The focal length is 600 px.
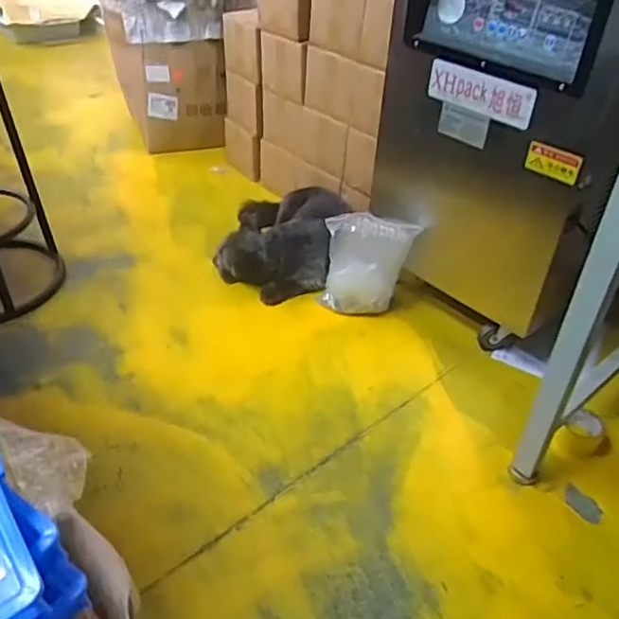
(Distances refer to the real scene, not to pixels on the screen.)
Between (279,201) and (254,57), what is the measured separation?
41.6 centimetres

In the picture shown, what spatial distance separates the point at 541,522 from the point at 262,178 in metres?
1.29

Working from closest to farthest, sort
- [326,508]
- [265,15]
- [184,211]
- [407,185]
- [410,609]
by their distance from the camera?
1. [410,609]
2. [326,508]
3. [407,185]
4. [265,15]
5. [184,211]

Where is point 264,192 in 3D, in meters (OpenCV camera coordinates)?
(-0.138, -0.359, 1.831)

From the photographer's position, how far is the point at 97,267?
1.52 m

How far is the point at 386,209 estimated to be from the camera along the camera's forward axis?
1.38 m

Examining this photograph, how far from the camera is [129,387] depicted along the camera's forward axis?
120.5 centimetres

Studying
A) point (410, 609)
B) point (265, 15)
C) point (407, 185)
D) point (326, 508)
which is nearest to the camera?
point (410, 609)

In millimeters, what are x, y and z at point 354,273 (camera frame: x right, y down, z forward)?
(101, -82, 1343)

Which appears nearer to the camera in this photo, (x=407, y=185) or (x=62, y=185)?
(x=407, y=185)

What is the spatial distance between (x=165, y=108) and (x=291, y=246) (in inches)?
33.02

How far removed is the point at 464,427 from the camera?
3.801 feet

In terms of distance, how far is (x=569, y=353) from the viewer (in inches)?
35.00

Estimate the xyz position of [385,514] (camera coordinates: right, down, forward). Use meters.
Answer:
(0.127, 0.341, 0.993)

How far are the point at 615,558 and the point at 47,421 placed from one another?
3.375 feet

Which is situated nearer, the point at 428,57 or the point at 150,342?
the point at 428,57

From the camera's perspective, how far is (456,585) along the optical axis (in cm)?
91.3

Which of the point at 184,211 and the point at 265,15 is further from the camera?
the point at 184,211

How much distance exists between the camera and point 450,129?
1.17 metres

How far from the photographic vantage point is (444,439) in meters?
1.14

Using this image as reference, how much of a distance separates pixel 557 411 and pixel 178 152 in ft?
5.04

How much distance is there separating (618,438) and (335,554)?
1.982ft

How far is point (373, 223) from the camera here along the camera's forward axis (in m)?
1.31
